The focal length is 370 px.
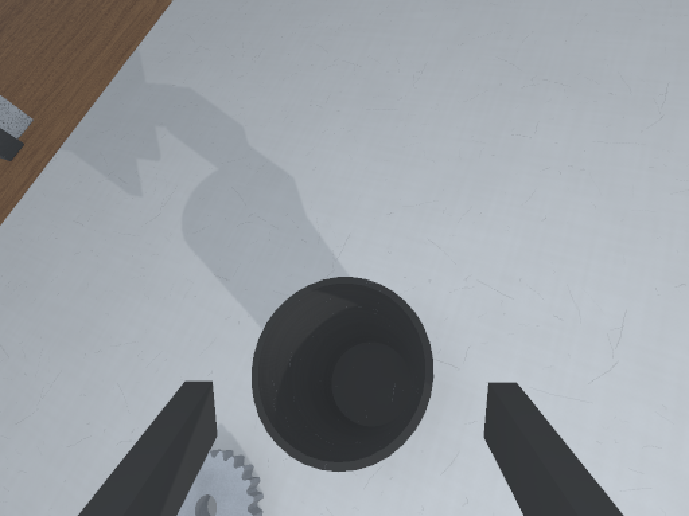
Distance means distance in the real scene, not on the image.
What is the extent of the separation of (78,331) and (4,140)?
1.708m

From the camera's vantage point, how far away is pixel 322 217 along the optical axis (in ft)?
0.881

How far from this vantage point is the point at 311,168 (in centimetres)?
28.9

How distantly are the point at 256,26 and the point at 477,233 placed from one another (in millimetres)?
318

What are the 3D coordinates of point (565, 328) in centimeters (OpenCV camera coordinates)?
(12.0, 3.8, 20.1)

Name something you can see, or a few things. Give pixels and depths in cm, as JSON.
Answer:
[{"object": "gear", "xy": [225, 487], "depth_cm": 20.0}, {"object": "cup", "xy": [342, 374], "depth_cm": 21.7}]

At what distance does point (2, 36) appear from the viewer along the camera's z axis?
197.4 centimetres

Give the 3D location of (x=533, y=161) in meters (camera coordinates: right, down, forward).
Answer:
(0.125, -0.064, 0.245)

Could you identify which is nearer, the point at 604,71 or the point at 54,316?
the point at 604,71

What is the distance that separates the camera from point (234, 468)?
7.98 inches

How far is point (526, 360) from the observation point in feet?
0.655

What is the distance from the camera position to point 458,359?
20.8 cm

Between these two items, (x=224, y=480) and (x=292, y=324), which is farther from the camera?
(x=224, y=480)

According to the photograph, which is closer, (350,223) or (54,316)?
(350,223)

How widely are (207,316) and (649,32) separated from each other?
0.370m

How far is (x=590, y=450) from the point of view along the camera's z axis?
17.8 centimetres

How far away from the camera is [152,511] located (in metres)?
0.082
